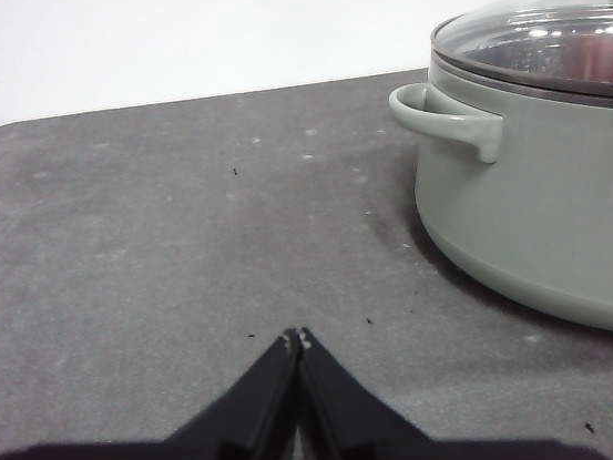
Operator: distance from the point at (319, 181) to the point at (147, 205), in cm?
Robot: Straight line: 16.4 cm.
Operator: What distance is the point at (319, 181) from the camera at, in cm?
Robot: Depth: 48.8 cm.
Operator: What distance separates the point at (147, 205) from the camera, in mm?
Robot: Around 471 mm.
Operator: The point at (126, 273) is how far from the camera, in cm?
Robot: I'd estimate 37.7 cm.
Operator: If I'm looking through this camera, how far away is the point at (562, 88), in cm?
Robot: The depth is 23.2 cm.
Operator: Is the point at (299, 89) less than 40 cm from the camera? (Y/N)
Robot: N.
